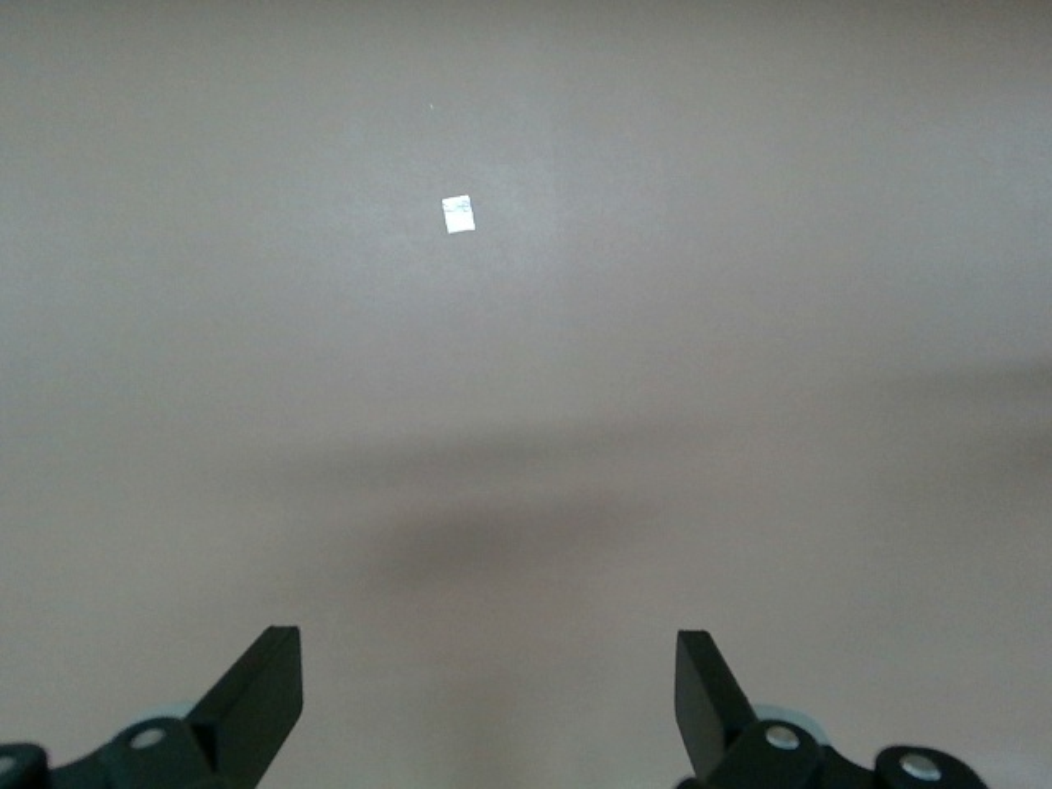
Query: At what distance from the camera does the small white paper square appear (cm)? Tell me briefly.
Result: The depth is 55.8 centimeters.
